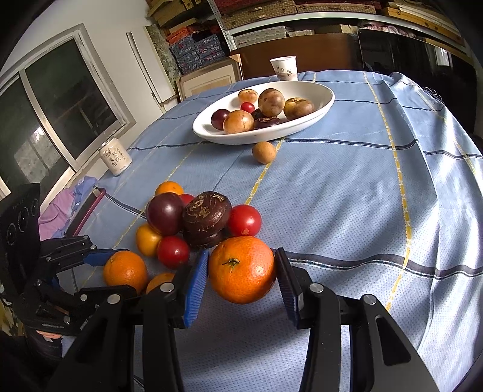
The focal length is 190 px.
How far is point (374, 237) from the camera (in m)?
0.122
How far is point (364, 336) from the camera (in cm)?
4.8
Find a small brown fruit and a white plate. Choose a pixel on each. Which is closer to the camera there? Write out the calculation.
Small brown fruit: at (264, 151), depth ≈ 20.8 cm
White plate: at (322, 97), depth ≈ 26.8 cm
Compare the depths: 20.8 < 26.8
Closer to the camera: small brown fruit
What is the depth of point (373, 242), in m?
0.120
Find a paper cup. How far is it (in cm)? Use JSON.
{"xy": [284, 65], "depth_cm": 37.7}
